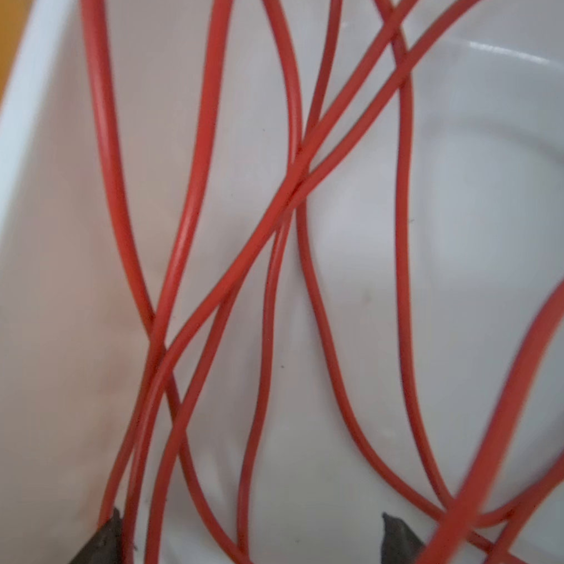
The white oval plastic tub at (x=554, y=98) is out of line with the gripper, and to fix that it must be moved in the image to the left.
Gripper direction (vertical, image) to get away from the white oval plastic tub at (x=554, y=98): down.
